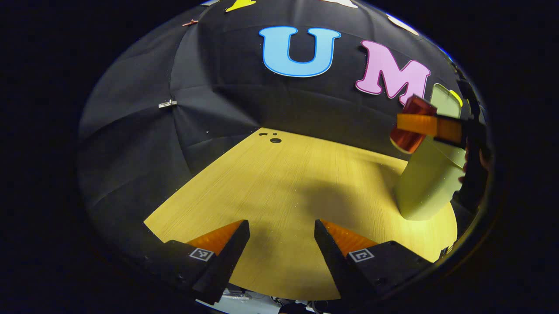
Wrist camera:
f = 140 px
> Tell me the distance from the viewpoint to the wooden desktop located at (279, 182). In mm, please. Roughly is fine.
About 417mm
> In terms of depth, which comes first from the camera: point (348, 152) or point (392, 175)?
Point (392, 175)
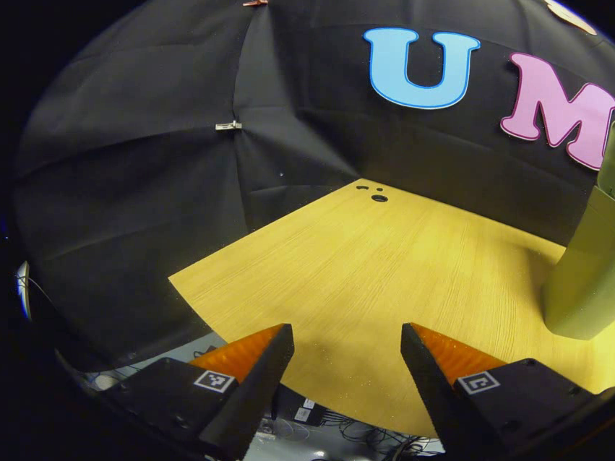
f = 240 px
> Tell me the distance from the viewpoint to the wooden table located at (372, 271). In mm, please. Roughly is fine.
About 429mm
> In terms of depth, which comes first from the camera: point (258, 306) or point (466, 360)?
Point (466, 360)
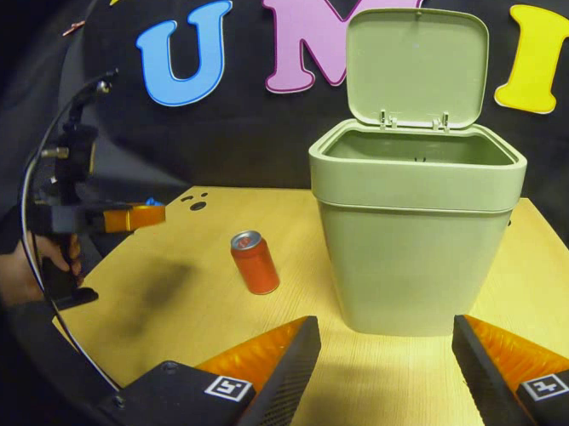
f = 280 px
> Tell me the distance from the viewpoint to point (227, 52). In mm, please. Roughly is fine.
About 538mm
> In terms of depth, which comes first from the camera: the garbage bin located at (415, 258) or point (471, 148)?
The garbage bin located at (415, 258)
